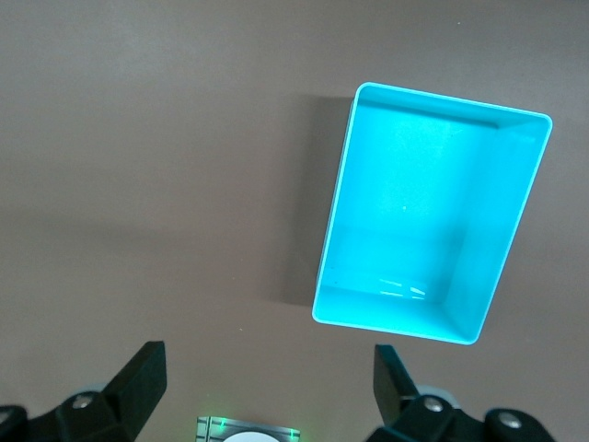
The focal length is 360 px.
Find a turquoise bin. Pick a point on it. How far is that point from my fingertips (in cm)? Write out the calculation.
Where the fingertips would meet: at (273, 352), depth ≈ 16.4 cm
Turquoise bin: at (438, 169), depth ≈ 54.0 cm
Forward = object depth − fingertip depth = 54.0 − 16.4 = 37.6 cm
Right of the fingertips ≈ 22.6 cm
Down from the fingertips ≈ -14.0 cm
Distance = √(forward² + right² + down²) = √(37.6² + 22.6² + (-14.0)²) = 46.0 cm
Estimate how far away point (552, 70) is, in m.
0.50
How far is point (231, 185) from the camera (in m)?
0.55
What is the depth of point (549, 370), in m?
0.63
